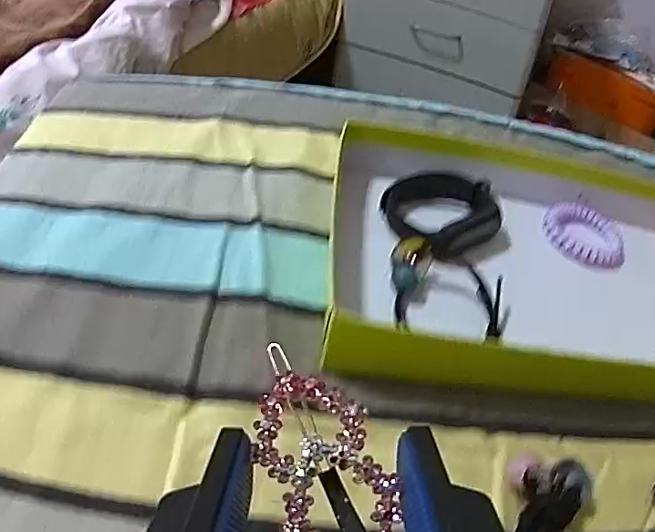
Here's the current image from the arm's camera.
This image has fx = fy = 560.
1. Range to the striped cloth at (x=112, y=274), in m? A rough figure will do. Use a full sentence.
The striped cloth at (x=112, y=274) is at a depth of 0.25 m.
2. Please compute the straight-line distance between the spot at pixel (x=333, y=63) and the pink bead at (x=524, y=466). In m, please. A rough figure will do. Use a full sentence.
Measured point to point, the spot at pixel (x=333, y=63) and the pink bead at (x=524, y=466) are 1.05 m apart.
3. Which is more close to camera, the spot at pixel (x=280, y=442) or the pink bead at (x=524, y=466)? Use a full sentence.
Comparing the spot at pixel (x=280, y=442) and the pink bead at (x=524, y=466), the smaller distance from the camera belongs to the spot at pixel (x=280, y=442).
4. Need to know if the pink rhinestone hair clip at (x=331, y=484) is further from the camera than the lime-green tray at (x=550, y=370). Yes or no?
no
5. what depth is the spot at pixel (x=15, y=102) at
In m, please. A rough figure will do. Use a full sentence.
Relative to the camera, the spot at pixel (x=15, y=102) sits at a depth of 0.47 m.
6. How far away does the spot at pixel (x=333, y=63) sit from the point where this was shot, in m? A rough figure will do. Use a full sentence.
In camera coordinates, the spot at pixel (x=333, y=63) has a depth of 1.12 m.
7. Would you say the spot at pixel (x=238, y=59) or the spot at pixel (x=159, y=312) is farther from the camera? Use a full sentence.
Of the spot at pixel (x=238, y=59) and the spot at pixel (x=159, y=312), the one sitting further away is the spot at pixel (x=238, y=59).
